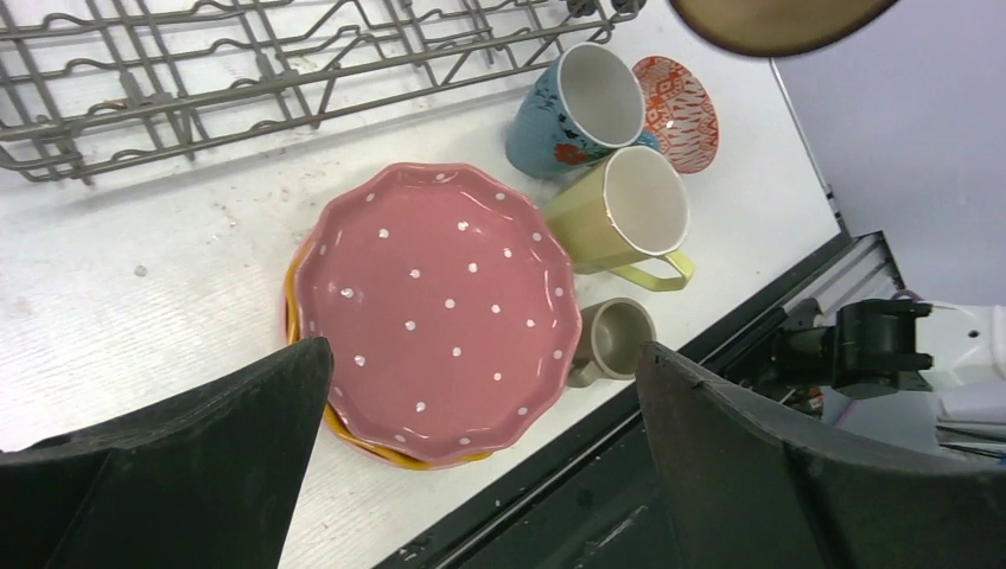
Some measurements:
width (the blue mug) (m): 0.105
